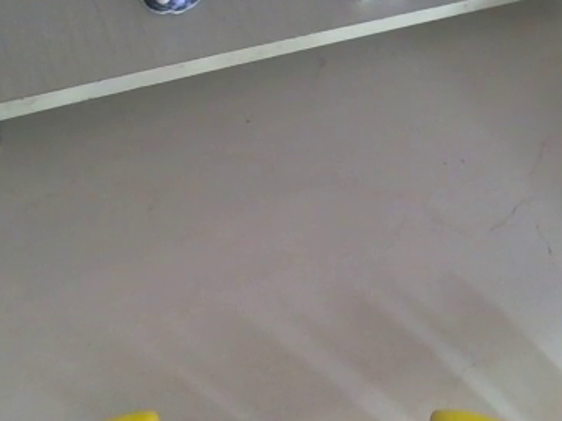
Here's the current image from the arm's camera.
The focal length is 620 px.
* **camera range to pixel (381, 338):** 34.4 cm
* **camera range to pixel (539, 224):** 39.7 cm
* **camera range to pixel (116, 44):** 28.2 cm
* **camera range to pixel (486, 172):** 39.8 cm
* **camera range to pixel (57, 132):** 32.9 cm
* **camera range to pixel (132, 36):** 28.5 cm
